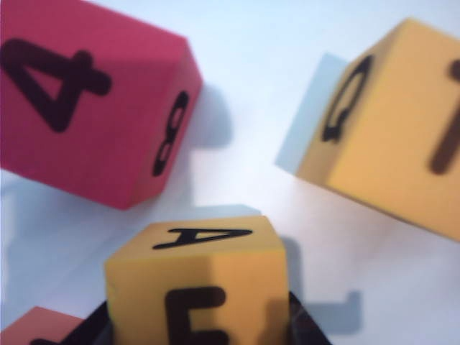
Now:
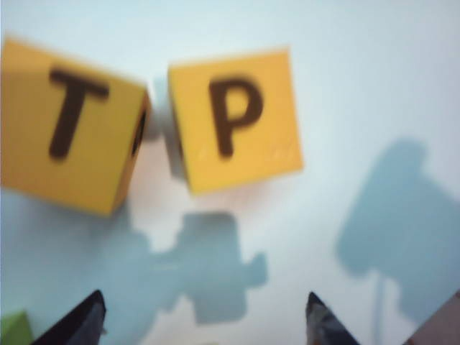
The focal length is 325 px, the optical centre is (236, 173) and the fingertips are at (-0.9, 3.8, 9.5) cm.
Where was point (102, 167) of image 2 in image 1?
out of view
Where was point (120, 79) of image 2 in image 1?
out of view
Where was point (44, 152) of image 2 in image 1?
[421, 164]
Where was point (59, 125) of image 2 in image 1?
[447, 131]
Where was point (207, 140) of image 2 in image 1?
out of view
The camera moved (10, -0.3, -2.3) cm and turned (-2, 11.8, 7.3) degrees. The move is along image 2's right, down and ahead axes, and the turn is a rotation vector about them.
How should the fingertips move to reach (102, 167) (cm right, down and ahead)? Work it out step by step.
Match in image 1: out of view, so can't triangulate
Depth ≈ 12.4 cm
Right of the camera = (x - centre x) * depth / focal length = (102 - 236) * 12.4 / 325 = -5.1 cm
Down from the camera = (y - centre y) * depth / focal length = (167 - 173) * 12.4 / 325 = -0.2 cm
Offset = (right, down, depth) - fingertips = (-5.1, -0.2, 12.4) - (-0.9, 3.8, 9.5) = (-4.2, -4.0, 2.9) cm
Is that point where the fingertips would close? no
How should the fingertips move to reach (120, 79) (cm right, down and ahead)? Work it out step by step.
Match in image 1: out of view, so can't triangulate
Depth ≈ 12.3 cm
Right of the camera = (x - centre x) * depth / focal length = (120 - 236) * 12.3 / 325 = -4.4 cm
Down from the camera = (y - centre y) * depth / focal length = (79 - 173) * 12.3 / 325 = -3.6 cm
Offset = (right, down, depth) - fingertips = (-4.4, -3.6, 12.3) - (-0.9, 3.8, 9.5) = (-3.5, -7.4, 2.8) cm
Is that point where the fingertips would close? no
